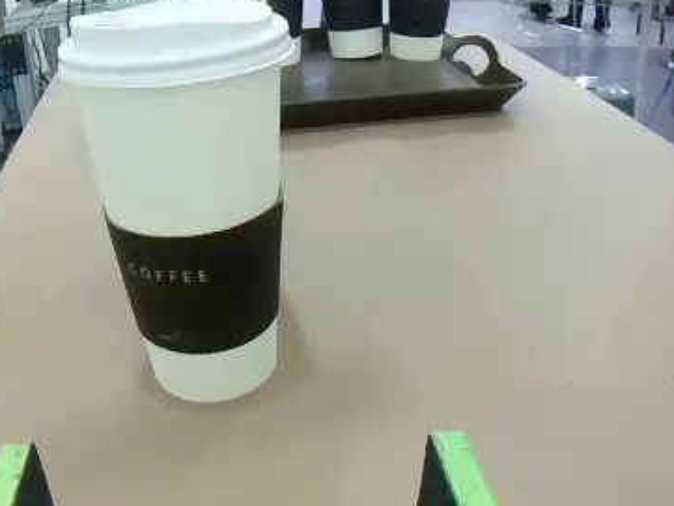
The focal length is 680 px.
nearest pick (the spot at (200,236), the spot at (53,417)) - the spot at (200,236)
camera depth of the spot at (529,247) - 413 mm
the spot at (96,56) vs the spot at (99,271) nearer camera - the spot at (96,56)
